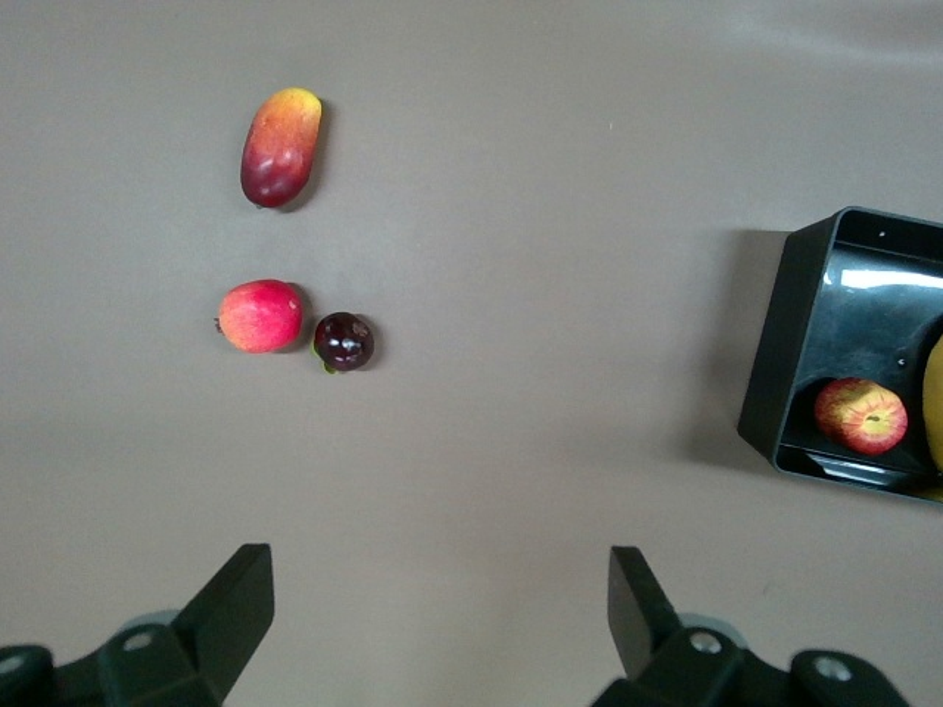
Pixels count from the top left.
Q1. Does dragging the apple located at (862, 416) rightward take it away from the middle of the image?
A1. Yes

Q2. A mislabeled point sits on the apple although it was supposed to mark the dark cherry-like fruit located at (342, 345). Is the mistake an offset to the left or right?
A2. Right

